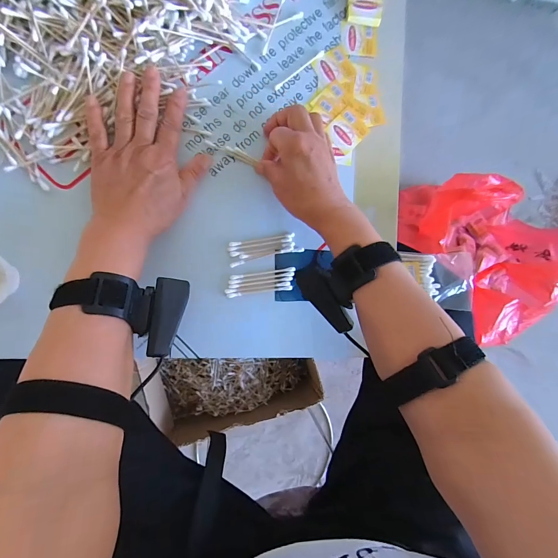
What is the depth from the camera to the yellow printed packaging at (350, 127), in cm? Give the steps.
Edge pixels: (353, 103), (336, 157)
Physical size across the line of sight ≈ 6.5 cm
Size in pixels = √((353 - 336)² + (157 - 103)²) = 57 px
Focal length ≈ 320 px
Depth = focal length × physical size / size in pixels = 320 × 6.5 / 57 = 36.5 cm
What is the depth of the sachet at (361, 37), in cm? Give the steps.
Edge pixels: (340, 38), (376, 38)
Physical size across the line of sight ≈ 4.2 cm
Size in pixels = 376 - 340 = 36 px
Depth = focal length × physical size / size in pixels = 320 × 4.2 / 36 = 37.3 cm
